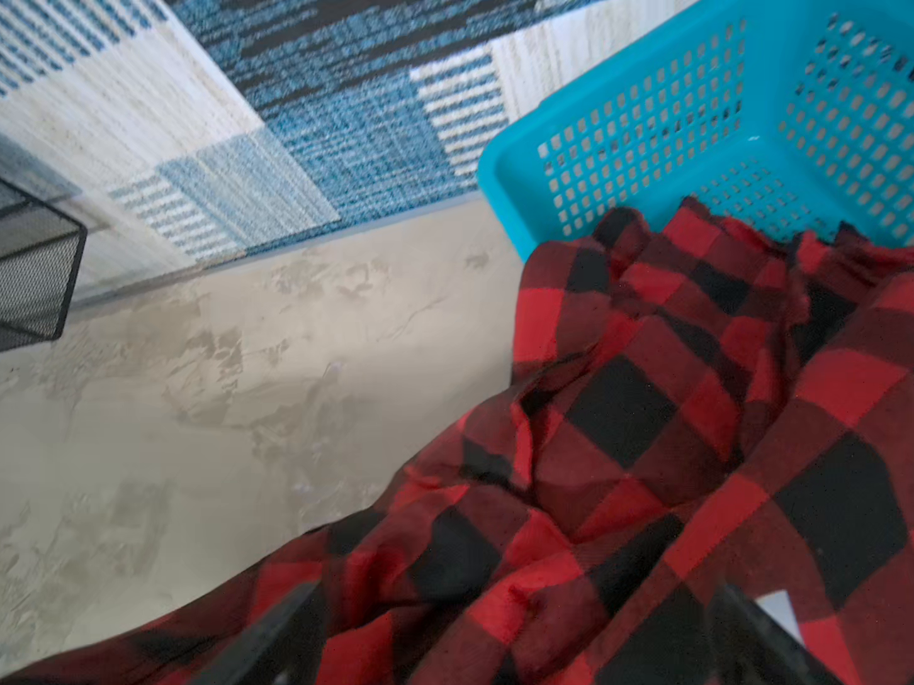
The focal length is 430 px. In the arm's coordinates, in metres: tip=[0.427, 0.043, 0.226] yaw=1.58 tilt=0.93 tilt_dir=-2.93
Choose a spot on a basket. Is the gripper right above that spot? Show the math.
Basket: at (814, 114)
Where the gripper would land: (564, 602)
Offset right in the picture ≈ 0.187 m
Offset up in the picture ≈ 0.291 m
Picture right, in the arm's axes = (cos(yaw), sin(yaw)) = (cos(1.58), sin(1.58)) = (-0.009, 1.000)
Picture up, in the arm's axes = (-sin(yaw), cos(yaw)) = (-1.000, -0.009)
Move = offset right · picture right + offset up · picture up = 0.187 · (-0.009, 1.000) + 0.291 · (-1.000, -0.009) = (-0.293, 0.184) m
New position = tip + move = (0.427, 0.043) + (-0.293, 0.184) = (0.134, 0.227) m
Distance to move = √((-0.293)² + 0.184²) = 0.346 m
Lined up (within 0.02 m)? 0.346 ≥ 0.02, so no
